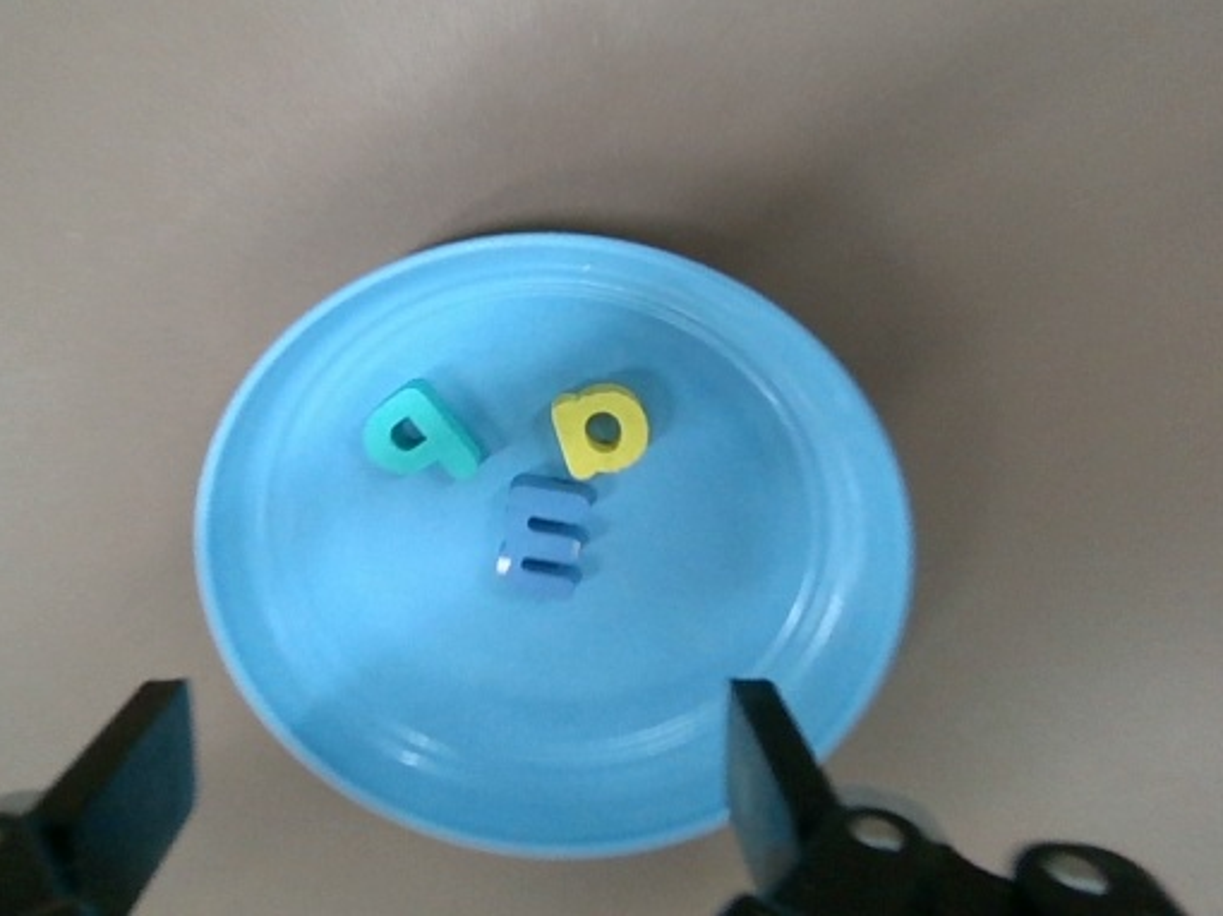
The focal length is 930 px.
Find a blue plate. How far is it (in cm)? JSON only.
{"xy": [440, 689], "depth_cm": 29.0}
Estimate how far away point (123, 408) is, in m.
0.274
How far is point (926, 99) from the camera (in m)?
0.236
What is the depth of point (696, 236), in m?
0.250
